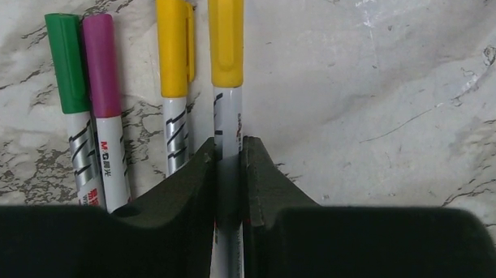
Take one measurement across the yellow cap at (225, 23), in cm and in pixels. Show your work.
True size ≈ 1.1 cm
Opposite edges: (209, 23), (242, 23)
Size in the image = 242 - 209 = 33 px
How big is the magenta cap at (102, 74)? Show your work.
True size ≈ 4.1 cm
Opposite edges: (96, 15), (107, 116)
Size in the image = √((107 - 96)² + (116 - 15)²) = 102 px
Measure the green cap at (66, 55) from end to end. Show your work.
True size ≈ 4.0 cm
Opposite edges: (61, 13), (75, 112)
Size in the image = √((75 - 61)² + (112 - 13)²) = 100 px
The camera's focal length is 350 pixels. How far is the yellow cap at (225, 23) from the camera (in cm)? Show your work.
Depth = focal length · true size / size in the image = 350 · 1.1 / 33 = 11.7 cm
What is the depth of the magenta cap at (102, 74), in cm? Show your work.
Depth = focal length · true size / size in the image = 350 · 4.1 / 102 = 14.1 cm
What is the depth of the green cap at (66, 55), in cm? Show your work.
Depth = focal length · true size / size in the image = 350 · 4.0 / 100 = 14.0 cm
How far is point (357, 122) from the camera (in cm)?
15.7
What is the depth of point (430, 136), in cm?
15.9
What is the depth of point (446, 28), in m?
0.153
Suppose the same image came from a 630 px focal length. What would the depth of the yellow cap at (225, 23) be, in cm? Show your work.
Depth = focal length · true size / size in the image = 630 · 1.1 / 33 = 21.0 cm
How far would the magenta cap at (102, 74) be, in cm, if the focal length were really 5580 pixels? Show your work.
Depth = focal length · true size / size in the image = 5580 · 4.1 / 102 = 224.3 cm
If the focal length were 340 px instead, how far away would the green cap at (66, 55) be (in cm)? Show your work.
Depth = focal length · true size / size in the image = 340 · 4.0 / 100 = 13.6 cm
